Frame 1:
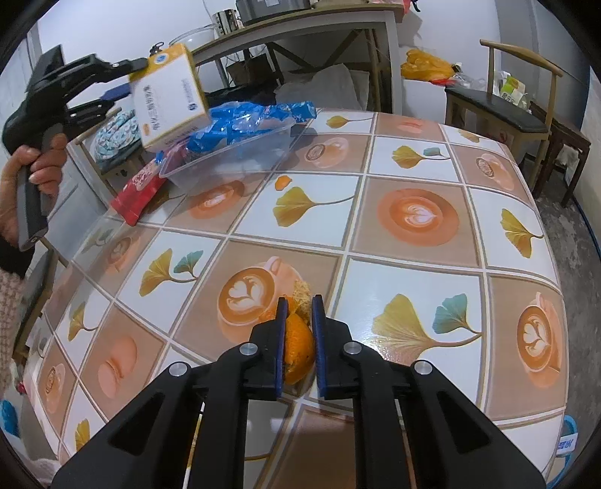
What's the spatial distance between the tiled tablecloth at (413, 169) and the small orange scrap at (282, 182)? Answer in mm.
134

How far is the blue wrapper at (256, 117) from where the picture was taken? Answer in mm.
238

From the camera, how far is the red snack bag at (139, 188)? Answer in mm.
270

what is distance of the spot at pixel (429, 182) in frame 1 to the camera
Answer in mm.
185

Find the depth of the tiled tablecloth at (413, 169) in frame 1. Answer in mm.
202

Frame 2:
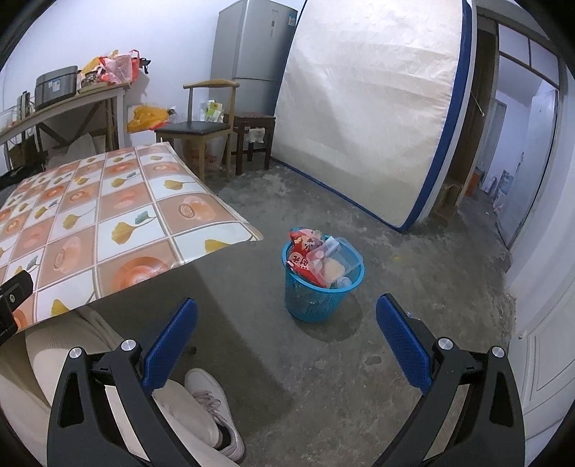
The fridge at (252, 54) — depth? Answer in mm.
1457

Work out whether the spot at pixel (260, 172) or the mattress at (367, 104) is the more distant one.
spot at pixel (260, 172)

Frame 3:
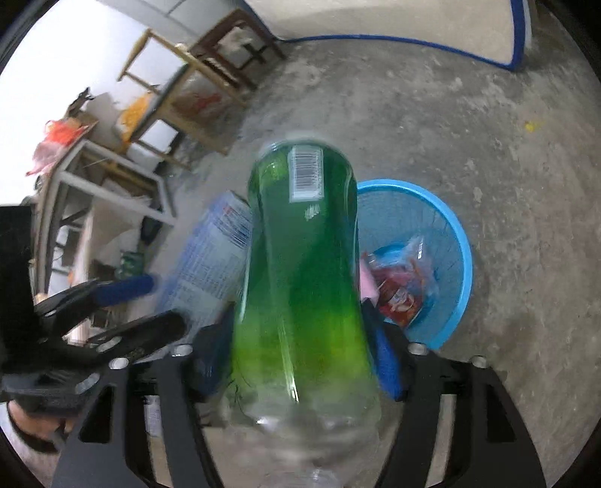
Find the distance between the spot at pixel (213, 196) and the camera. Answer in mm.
925

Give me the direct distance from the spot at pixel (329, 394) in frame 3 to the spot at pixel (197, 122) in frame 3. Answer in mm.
1481

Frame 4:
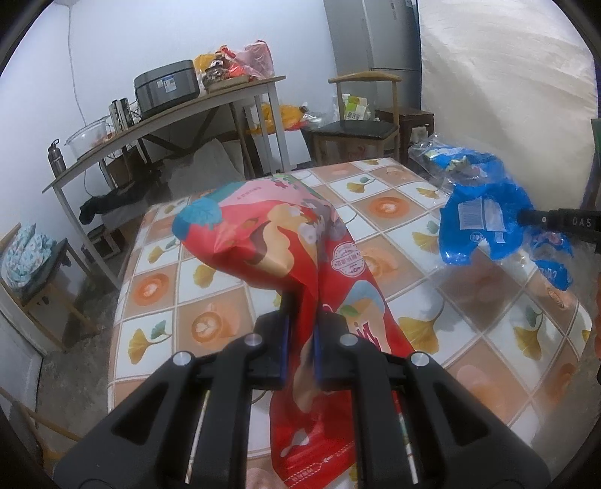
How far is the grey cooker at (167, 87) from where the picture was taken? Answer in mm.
632

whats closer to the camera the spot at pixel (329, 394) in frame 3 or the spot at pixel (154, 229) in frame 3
spot at pixel (329, 394) in frame 3

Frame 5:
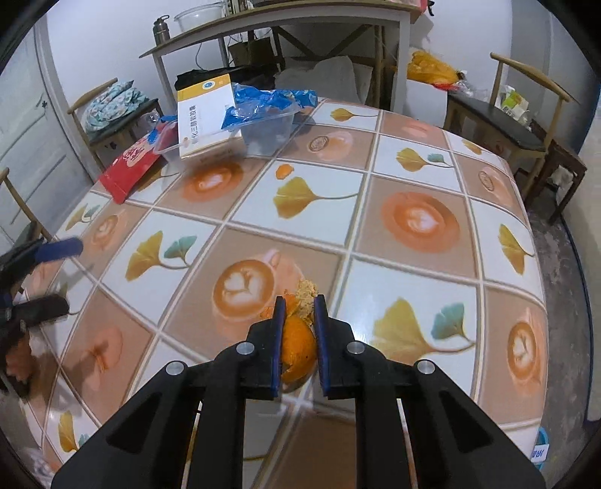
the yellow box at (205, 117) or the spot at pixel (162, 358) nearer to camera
spot at pixel (162, 358)

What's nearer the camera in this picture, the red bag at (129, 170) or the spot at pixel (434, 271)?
spot at pixel (434, 271)

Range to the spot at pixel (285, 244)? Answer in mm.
163

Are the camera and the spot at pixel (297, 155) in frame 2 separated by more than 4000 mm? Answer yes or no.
No.

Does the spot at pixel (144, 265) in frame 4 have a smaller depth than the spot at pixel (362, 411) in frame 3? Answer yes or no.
No.

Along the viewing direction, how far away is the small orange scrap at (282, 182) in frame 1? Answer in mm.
228

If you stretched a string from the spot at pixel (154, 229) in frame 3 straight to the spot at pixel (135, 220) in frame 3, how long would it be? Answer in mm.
305

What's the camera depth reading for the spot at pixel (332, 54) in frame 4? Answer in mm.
1722

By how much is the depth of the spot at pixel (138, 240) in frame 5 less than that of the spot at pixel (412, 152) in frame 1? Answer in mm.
43

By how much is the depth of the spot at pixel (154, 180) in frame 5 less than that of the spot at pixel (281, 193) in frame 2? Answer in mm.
1232

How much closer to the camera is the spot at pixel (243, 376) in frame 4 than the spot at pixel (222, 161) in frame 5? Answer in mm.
182

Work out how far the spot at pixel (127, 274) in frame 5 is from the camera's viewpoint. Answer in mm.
157

